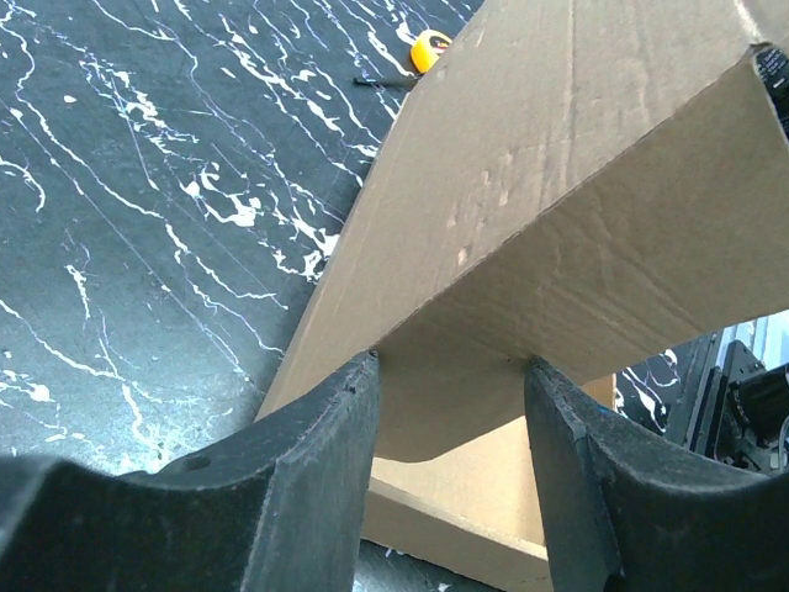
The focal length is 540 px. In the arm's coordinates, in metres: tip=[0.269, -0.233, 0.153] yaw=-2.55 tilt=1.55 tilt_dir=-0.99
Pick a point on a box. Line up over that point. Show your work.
Box: pixel (582, 225)
Going straight down, the gripper lands at: (450, 364)
Offset right in the picture ≈ -0.006 m (measured parallel to the ground, though from here the point appears right of the landing spot)
Offset up in the picture ≈ 0.003 m
Picture right, in the arm's axes = (cos(yaw), sin(yaw)) = (cos(-2.55), sin(-2.55)) = (-0.830, -0.558)
Picture up, in the arm's axes = (-sin(yaw), cos(yaw)) = (0.558, -0.830)
Move = offset right × picture right + offset up × picture up = -0.006 × (-0.830, -0.558) + 0.003 × (0.558, -0.830) = (0.007, 0.001) m
New position = tip + move = (0.269, -0.233) + (0.007, 0.001) = (0.276, -0.232) m
Distance to move = √(0.007² + 0.001²) = 0.007 m
Lined up before the move (within 0.02 m)? 0.007 < 0.02, so yes
